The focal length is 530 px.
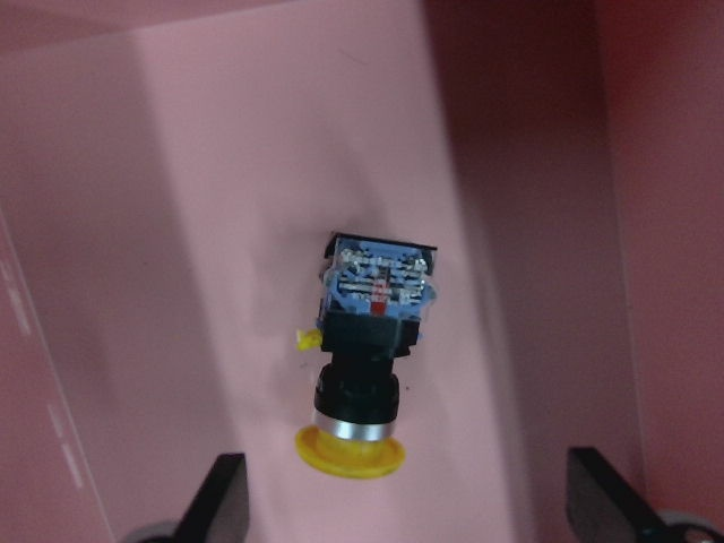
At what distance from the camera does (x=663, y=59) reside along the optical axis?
165 mm

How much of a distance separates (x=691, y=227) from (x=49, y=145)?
0.211 meters

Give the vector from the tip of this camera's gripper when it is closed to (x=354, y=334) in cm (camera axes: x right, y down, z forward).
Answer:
(-1.5, -3.8, 0.7)

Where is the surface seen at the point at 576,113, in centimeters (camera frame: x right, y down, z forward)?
(7.8, -5.9, 19.3)

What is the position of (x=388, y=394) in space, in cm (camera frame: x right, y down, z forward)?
(0.8, 4.0, 17.2)

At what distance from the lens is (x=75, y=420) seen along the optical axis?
0.187 metres

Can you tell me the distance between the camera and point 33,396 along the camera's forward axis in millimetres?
173

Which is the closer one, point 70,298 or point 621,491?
point 621,491

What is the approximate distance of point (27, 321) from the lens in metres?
0.177

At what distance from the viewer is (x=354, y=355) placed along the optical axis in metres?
0.169

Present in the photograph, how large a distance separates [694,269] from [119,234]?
0.632 ft

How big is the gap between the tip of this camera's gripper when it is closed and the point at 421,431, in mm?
48

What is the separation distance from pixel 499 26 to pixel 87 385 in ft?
0.632

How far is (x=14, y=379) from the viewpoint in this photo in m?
0.165

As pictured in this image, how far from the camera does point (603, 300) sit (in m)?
0.207

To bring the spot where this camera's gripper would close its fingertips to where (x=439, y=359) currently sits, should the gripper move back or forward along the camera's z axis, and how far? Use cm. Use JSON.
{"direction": "forward", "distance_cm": 4.2}

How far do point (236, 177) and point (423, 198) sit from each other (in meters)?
0.067

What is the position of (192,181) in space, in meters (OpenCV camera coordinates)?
(-0.059, -0.032, 0.180)

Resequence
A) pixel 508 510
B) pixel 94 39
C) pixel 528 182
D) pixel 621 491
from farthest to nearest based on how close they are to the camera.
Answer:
1. pixel 508 510
2. pixel 528 182
3. pixel 94 39
4. pixel 621 491

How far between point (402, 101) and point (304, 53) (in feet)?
0.121

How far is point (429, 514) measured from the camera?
0.700ft

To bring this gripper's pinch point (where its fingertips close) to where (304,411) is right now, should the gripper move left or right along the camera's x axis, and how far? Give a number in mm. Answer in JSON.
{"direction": "left", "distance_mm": 34}

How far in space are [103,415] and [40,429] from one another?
0.068 feet

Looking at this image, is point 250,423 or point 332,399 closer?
point 332,399

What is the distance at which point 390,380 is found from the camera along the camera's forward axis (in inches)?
6.87

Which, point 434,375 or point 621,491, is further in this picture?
point 434,375

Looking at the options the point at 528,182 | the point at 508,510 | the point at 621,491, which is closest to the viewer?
the point at 621,491
